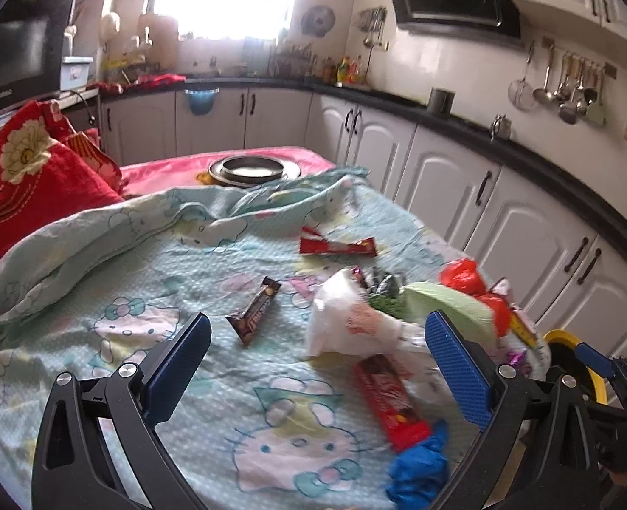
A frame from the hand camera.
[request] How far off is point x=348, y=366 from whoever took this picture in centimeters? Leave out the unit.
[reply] 22.9
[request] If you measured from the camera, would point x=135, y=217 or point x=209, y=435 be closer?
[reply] point x=209, y=435
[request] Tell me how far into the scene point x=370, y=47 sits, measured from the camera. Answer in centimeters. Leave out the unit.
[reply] 153.4
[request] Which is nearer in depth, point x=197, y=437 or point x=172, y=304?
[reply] point x=197, y=437
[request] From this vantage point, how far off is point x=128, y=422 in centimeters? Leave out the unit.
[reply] 4.3
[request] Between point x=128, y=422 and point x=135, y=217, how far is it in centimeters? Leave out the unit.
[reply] 32.1
